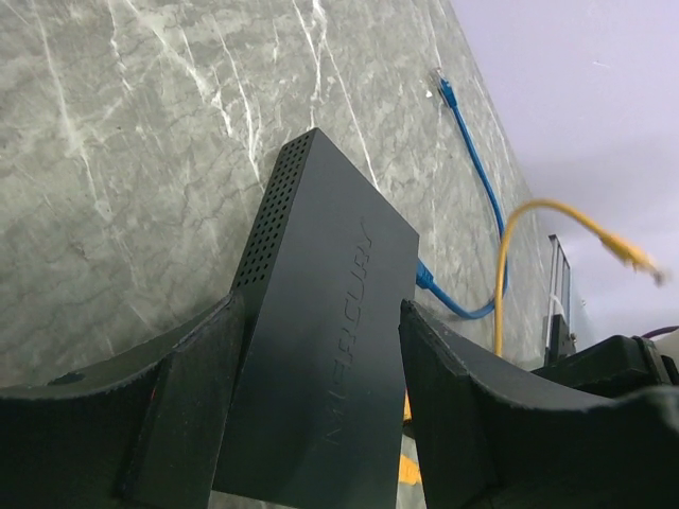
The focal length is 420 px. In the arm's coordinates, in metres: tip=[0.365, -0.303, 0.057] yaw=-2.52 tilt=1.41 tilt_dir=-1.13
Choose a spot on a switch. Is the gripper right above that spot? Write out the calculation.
Switch: pixel (319, 309)
Where the gripper would land: (288, 315)
Gap right in the image ≈ 0.017 m
Gap up in the image ≈ 0.007 m
Image right, in the arm's axes = (cos(yaw), sin(yaw)) = (cos(-2.52), sin(-2.52)) = (-0.813, -0.582)
Image up, in the arm's axes = (-sin(yaw), cos(yaw)) = (0.582, -0.813)
Move = gap right × image right + gap up × image up = 0.017 × (-0.813, -0.582) + 0.007 × (0.582, -0.813) = (-0.010, -0.016) m
Target = tip + move = (0.365, -0.303) + (-0.010, -0.016) = (0.355, -0.319) m
Distance to move = √((-0.010)² + (-0.016)²) = 0.019 m
Lined up (within 0.02 m)? 0.019 < 0.02, so yes
